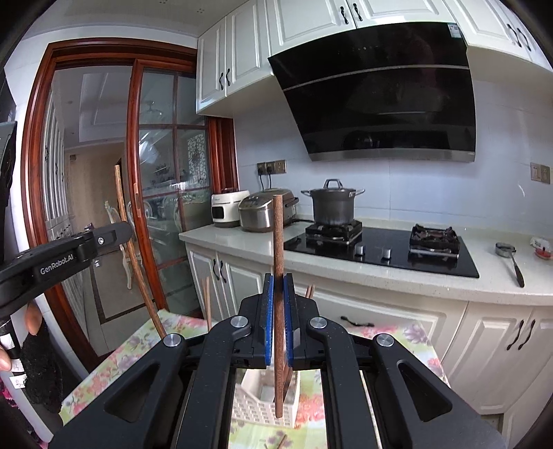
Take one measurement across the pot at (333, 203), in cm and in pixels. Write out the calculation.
Real span ≈ 25.1 cm
Edges: (313, 212), (364, 189)
Span in the image = √((364 - 313)² + (212 - 189)²) = 56 px
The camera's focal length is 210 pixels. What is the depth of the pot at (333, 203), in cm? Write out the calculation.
Distance = focal length · real span / span in the image = 210 · 25.1 / 56 = 94.1 cm
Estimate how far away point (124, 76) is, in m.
1.958
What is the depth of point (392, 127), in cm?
78.7
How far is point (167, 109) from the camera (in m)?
1.253
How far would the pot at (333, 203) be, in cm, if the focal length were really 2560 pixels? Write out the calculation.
Distance = focal length · real span / span in the image = 2560 · 25.1 / 56 = 1147.4 cm
